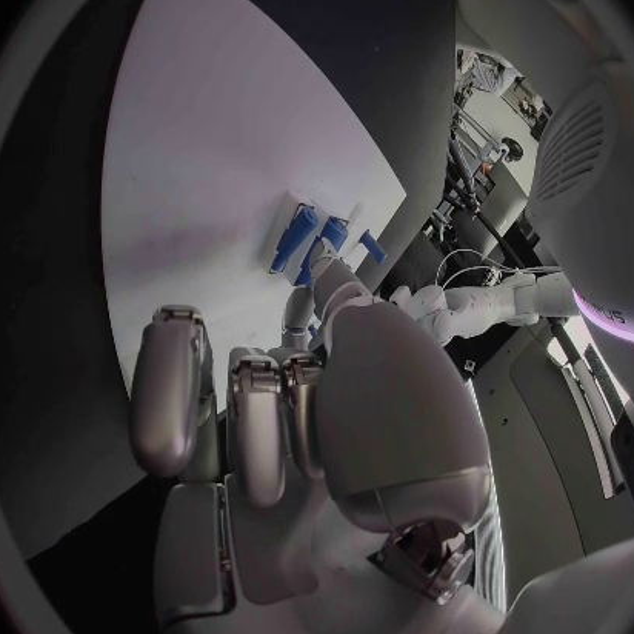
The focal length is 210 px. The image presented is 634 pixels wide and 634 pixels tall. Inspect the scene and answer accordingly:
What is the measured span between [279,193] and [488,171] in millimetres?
1918

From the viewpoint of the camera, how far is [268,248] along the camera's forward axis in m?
0.161

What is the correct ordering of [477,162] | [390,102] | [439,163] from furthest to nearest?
[477,162] → [439,163] → [390,102]

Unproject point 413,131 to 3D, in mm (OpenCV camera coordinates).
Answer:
(116, -188, 203)

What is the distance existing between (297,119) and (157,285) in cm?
11.2

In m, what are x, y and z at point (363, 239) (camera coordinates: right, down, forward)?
(0.065, -0.088, 0.278)

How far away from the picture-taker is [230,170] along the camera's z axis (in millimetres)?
95

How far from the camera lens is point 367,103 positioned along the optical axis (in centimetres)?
12.9

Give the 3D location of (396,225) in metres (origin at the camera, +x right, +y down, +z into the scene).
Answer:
(0.176, -0.167, 0.428)

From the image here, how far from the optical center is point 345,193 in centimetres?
19.1

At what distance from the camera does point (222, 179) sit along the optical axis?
9.5 cm

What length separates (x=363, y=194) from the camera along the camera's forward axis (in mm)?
218

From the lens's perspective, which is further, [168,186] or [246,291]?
[246,291]

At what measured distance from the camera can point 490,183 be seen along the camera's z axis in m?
1.153

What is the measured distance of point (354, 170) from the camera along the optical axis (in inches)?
6.89

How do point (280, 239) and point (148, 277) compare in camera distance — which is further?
point (280, 239)

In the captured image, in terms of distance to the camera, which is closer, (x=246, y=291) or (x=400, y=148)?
(x=246, y=291)

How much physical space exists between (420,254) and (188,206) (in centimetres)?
154.9

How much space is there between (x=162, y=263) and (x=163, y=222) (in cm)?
2.1

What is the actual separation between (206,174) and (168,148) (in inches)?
0.94

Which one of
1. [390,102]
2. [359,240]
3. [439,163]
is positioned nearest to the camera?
[390,102]

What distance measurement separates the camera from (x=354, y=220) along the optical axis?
0.235 m

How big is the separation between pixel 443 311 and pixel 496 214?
1.398m
